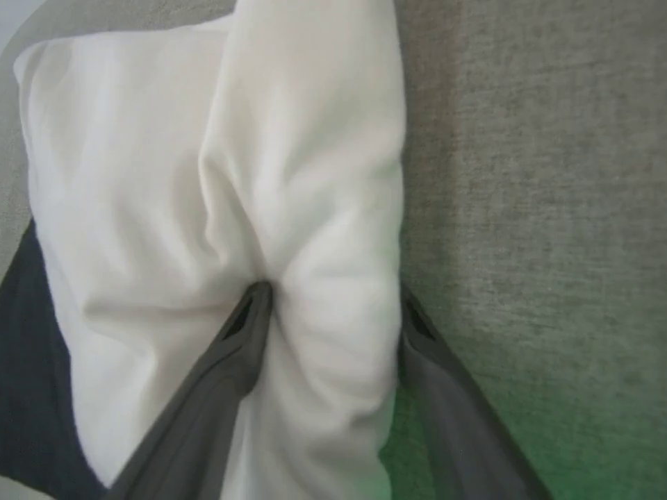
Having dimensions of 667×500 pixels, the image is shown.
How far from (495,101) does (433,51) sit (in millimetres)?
28

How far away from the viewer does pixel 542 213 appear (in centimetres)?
8.7

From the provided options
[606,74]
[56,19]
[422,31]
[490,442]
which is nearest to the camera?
[490,442]

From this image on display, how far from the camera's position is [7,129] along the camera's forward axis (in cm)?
23.8

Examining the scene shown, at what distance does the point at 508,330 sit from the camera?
8.8 centimetres

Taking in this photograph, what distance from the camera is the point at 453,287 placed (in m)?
0.096

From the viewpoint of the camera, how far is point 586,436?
7.7cm

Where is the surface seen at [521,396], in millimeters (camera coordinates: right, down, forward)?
(47, 37, 85)

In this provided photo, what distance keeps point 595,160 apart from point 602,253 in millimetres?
23

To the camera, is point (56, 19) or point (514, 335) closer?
point (514, 335)

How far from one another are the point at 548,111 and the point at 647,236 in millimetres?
39

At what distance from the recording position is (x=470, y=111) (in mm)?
100

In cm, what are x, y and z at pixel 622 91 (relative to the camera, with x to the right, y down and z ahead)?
(7.1, -3.9, 8.2)

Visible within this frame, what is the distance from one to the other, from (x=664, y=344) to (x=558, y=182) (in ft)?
0.142

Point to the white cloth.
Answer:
[165, 173]

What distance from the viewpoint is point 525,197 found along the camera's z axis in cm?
9.0

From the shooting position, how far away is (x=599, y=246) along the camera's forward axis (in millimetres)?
81

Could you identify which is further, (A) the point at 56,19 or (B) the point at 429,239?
(A) the point at 56,19
